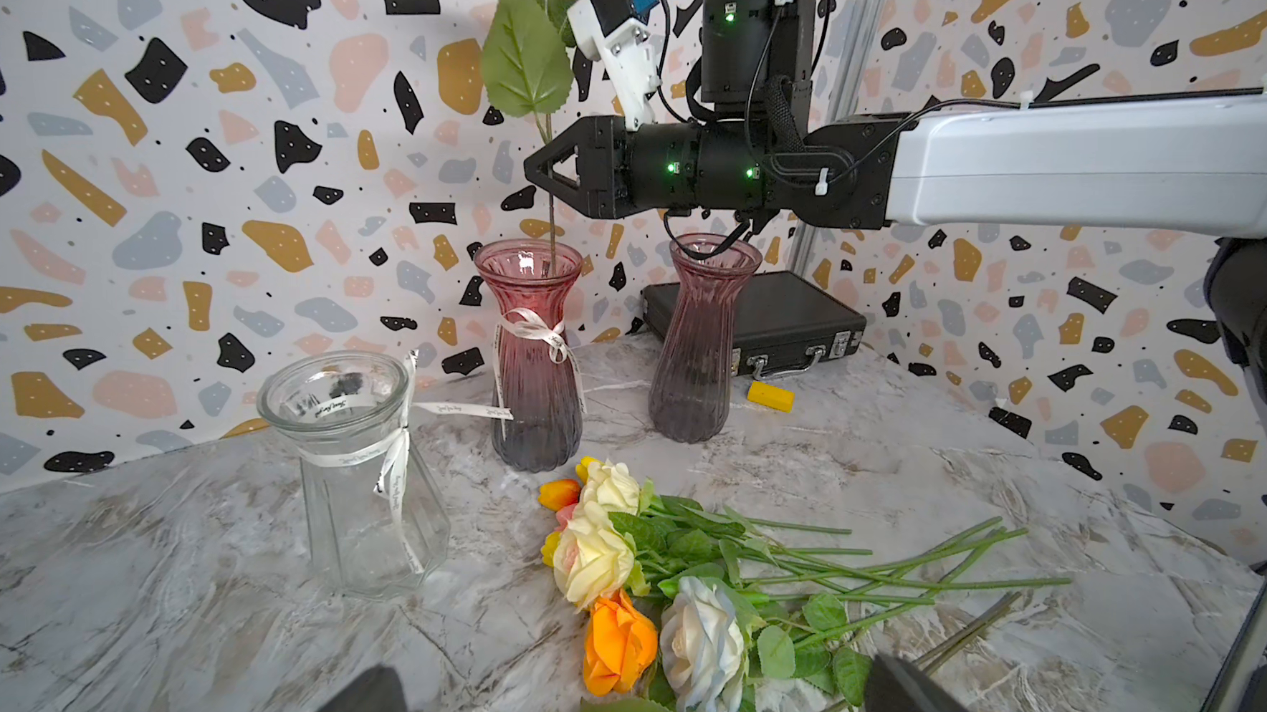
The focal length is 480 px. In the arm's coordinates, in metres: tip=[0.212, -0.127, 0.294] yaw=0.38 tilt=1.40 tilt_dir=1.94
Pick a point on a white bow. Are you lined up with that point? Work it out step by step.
White bow: pixel (536, 329)
Where the gripper would land if lowered vertically: below the image
Offset right in the image ≈ -0.082 m
Offset up in the image ≈ 0.347 m
Image right, in the arm's axes = (cos(yaw), sin(yaw)) = (cos(0.38), sin(0.38)) = (0.929, 0.371)
Image up, in the arm's axes = (-sin(yaw), cos(yaw)) = (-0.371, 0.929)
Move = offset right · image right + offset up · image up = -0.082 · (0.929, 0.371) + 0.347 · (-0.371, 0.929) = (-0.205, 0.292) m
New position = tip + move = (0.212, -0.127) + (-0.205, 0.292) = (0.007, 0.165) m
Distance to move = √((-0.205)² + 0.292²) = 0.357 m
Lined up (within 0.02 m)? 0.357 ≥ 0.02, so no
